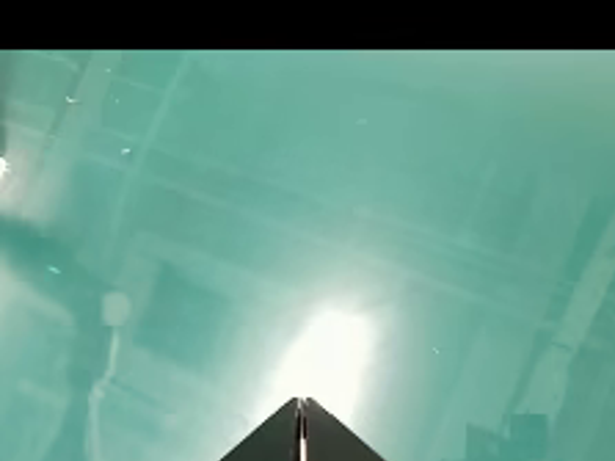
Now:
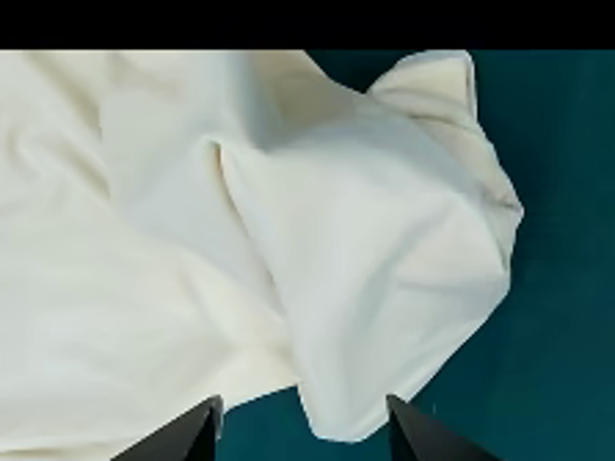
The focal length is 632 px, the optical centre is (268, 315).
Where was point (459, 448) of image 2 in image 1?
on the gripper
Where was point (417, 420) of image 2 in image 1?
on the gripper
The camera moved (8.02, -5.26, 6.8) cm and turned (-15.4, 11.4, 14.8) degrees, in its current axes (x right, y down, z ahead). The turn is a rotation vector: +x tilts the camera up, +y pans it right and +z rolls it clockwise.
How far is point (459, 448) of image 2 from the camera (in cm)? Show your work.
In image 1: it moves with the camera, so can't triangulate
Depth by eye ~ 12.9 cm
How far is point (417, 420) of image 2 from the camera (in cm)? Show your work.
In image 1: it moves with the camera, so can't triangulate
Depth by eye ~ 14.7 cm
